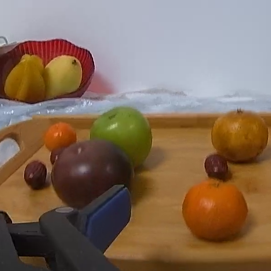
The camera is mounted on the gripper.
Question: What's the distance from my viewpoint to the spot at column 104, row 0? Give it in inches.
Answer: around 29.1 in

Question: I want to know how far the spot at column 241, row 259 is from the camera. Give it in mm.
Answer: around 173 mm

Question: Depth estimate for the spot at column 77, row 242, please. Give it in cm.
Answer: around 8.2 cm

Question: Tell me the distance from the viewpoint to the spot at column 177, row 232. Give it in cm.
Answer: around 23.2 cm

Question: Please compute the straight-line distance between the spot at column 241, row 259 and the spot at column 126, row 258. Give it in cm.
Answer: around 6.5 cm

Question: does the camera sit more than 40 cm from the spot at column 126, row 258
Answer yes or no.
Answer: no

